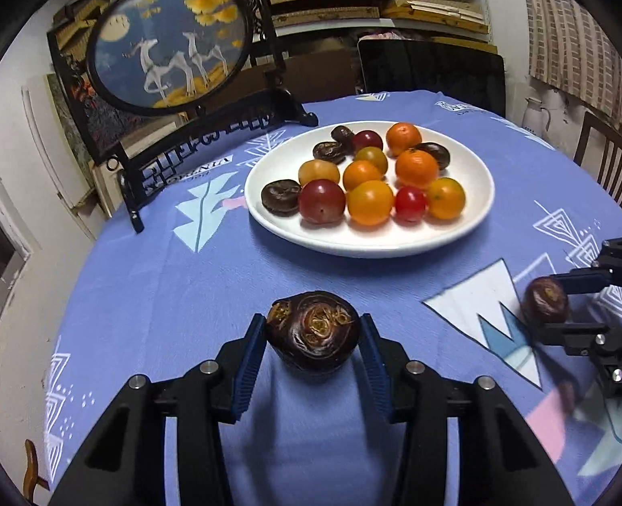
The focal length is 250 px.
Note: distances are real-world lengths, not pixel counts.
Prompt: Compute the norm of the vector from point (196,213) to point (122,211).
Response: 9.5 in

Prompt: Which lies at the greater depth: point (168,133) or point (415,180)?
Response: Point (168,133)

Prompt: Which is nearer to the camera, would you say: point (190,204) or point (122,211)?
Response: Point (190,204)

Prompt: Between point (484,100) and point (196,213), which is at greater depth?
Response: Point (484,100)

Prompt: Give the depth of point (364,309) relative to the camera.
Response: 6.3 in

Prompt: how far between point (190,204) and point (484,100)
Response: 73.1 in

